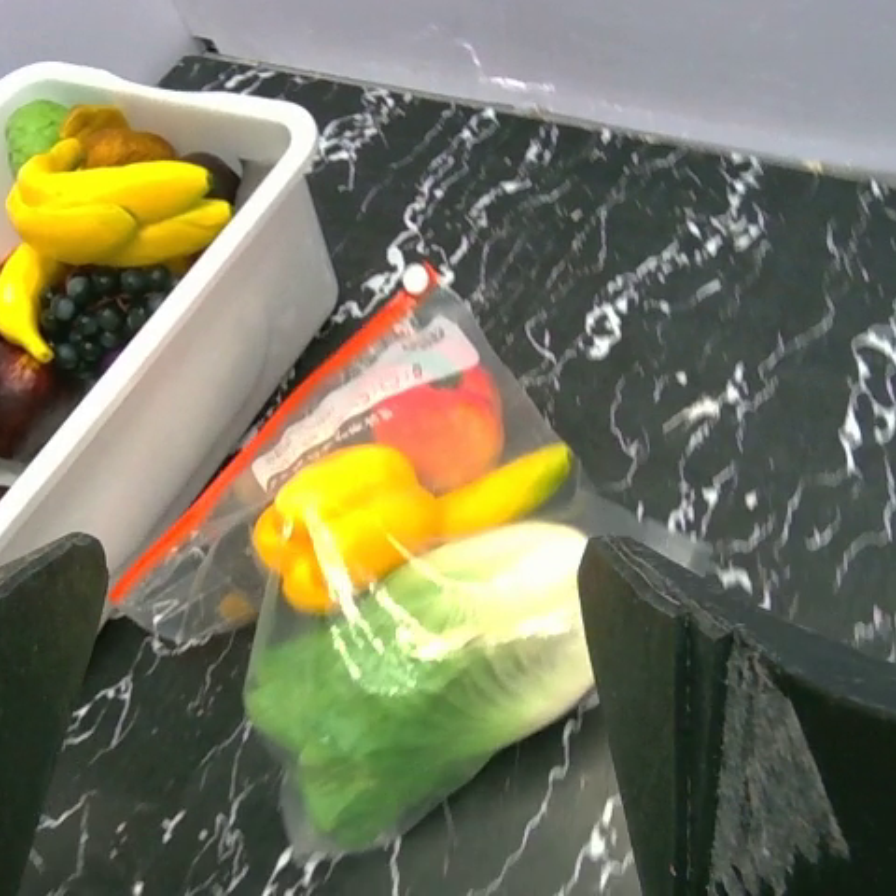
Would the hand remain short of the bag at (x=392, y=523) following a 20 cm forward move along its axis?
no
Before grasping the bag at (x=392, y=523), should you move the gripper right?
yes
